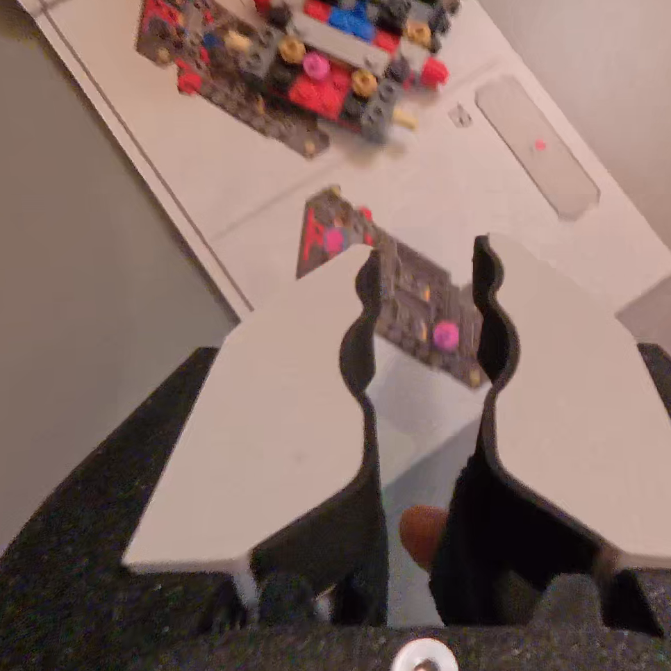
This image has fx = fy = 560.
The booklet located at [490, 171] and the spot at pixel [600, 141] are 1.6 inches apart.
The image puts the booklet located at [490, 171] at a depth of 7.0 inches.
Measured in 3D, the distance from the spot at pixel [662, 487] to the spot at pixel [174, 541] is 2.3 inches.
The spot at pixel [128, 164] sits 7.5 inches from the camera.
